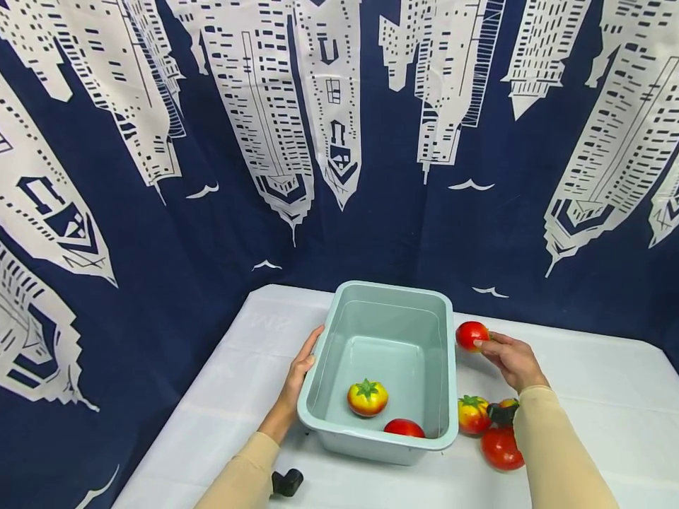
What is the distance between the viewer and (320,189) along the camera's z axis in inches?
26.05

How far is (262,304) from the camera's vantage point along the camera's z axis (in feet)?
2.886

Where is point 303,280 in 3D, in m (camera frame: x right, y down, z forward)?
(-0.091, 0.074, 0.866)

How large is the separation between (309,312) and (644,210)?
2.355ft

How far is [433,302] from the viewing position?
662 mm

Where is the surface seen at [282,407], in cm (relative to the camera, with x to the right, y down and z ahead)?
(-8.6, 26.2, 52.5)

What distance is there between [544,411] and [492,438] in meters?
0.162

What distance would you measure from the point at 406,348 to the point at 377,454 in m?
0.246

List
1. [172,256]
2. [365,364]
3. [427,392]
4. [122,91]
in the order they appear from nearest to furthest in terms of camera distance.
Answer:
[122,91], [172,256], [427,392], [365,364]

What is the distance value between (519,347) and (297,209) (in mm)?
525

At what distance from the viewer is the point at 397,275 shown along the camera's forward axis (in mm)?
775

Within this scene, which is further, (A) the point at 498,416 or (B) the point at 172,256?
(B) the point at 172,256

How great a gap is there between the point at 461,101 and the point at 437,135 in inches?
2.62

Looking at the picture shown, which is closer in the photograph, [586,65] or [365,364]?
[586,65]

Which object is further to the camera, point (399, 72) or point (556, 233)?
point (556, 233)

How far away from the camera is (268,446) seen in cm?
48.4

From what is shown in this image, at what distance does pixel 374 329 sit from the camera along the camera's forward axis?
75.8 cm

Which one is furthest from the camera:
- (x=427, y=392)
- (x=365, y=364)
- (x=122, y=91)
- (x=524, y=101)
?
(x=365, y=364)

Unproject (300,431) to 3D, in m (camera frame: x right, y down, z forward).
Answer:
(-0.070, 0.356, 0.618)

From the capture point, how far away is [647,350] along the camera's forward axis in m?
0.738

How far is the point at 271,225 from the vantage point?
806 mm

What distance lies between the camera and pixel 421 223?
0.679 meters

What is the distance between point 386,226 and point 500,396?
0.457 metres
